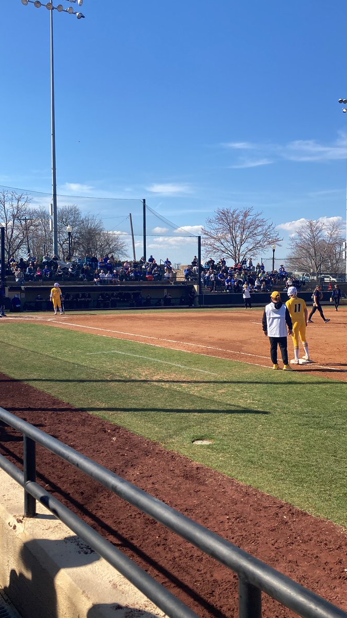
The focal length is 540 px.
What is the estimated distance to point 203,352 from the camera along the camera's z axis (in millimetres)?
16066

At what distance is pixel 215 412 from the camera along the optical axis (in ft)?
28.5

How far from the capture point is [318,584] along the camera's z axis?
368cm

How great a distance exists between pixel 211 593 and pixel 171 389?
7042mm

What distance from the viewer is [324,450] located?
264 inches

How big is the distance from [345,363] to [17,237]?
4354 centimetres

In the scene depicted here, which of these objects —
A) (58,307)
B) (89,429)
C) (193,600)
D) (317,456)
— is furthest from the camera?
(58,307)

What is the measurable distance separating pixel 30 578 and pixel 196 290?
131 ft

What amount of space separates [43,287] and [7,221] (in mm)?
18617

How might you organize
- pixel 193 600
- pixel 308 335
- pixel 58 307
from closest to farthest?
1. pixel 193 600
2. pixel 308 335
3. pixel 58 307

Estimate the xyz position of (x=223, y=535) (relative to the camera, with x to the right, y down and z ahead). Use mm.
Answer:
(409, 1859, 4422)

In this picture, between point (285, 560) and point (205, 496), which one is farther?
point (205, 496)

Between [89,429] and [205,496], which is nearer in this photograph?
[205,496]

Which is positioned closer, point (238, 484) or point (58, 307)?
point (238, 484)

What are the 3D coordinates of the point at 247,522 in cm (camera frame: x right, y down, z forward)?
(64, 186, 470)

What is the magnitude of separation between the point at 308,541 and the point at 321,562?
336 millimetres

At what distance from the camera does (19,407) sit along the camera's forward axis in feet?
29.5

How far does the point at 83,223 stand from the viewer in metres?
61.3

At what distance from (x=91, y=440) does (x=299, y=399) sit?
4241 mm

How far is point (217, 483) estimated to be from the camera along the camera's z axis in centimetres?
563

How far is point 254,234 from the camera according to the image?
72.1 m

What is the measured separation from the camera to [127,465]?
20.2ft

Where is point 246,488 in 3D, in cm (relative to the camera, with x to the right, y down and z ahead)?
(74, 183, 546)
